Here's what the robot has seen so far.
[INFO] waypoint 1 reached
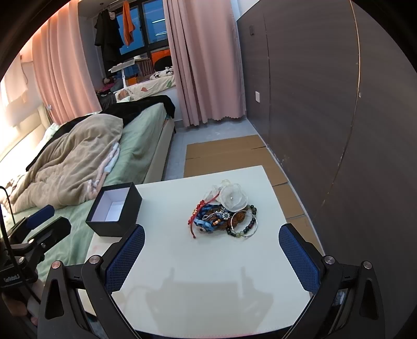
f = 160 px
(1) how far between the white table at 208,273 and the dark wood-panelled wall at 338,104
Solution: A string stretched from the white table at 208,273 to the dark wood-panelled wall at 338,104 would measure 64cm.
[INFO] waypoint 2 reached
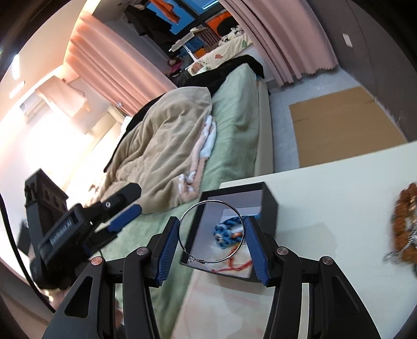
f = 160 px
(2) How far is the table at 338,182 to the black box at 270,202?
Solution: The estimated distance from the black box at 270,202 to the table at 338,182 is 11cm.
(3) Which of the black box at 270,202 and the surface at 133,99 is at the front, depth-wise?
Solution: Weighing the black box at 270,202 against the surface at 133,99 for camera distance, the nearer is the black box at 270,202.
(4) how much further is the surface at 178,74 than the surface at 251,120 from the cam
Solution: The surface at 178,74 is farther from the camera than the surface at 251,120 by 96cm.
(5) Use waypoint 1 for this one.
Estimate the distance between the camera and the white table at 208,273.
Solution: The white table at 208,273 has a depth from the camera of 23cm.
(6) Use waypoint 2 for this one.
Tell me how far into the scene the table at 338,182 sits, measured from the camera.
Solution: The camera sees the table at 338,182 at a depth of 17cm.
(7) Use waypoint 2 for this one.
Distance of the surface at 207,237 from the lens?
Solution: The image puts the surface at 207,237 at a depth of 24cm.
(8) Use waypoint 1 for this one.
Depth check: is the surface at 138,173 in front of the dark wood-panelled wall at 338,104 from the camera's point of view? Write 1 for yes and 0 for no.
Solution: 0
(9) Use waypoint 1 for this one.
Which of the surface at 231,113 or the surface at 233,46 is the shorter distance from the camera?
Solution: Comparing how far the surface at 231,113 and the surface at 233,46 are from the camera, the nearer is the surface at 233,46.
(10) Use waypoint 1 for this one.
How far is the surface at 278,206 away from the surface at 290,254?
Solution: The direct distance between the surface at 278,206 and the surface at 290,254 works out to 24cm.
